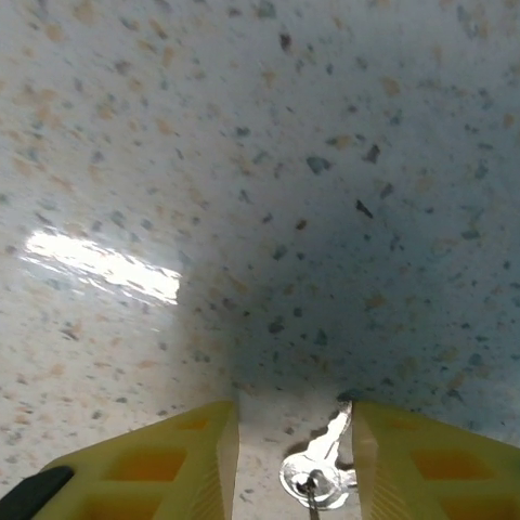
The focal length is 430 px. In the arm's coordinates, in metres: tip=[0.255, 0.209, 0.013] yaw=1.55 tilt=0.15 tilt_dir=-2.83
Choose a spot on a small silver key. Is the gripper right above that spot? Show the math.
Small silver key: pixel (322, 469)
Spot straight below the gripper: (295, 410)
Offset right in the picture ≈ 0.006 m
Offset up in the picture ≈ -0.018 m
Picture right, in the arm's axes = (cos(yaw), sin(yaw)) = (cos(1.55), sin(1.55)) = (0.021, 1.000)
Picture up, in the arm's axes = (-sin(yaw), cos(yaw)) = (-1.000, 0.021)
Move = offset right × picture right + offset up × picture up = 0.006 × (0.021, 1.000) + (-0.018) × (-1.000, 0.021) = (0.018, 0.006) m
New position = tip + move = (0.255, 0.209) + (0.018, 0.006) = (0.273, 0.215) m
Length of the move = √(0.018² + 0.006²) = 0.019 m
Lined up (within 0.02 m)? 0.019 < 0.02, so yes
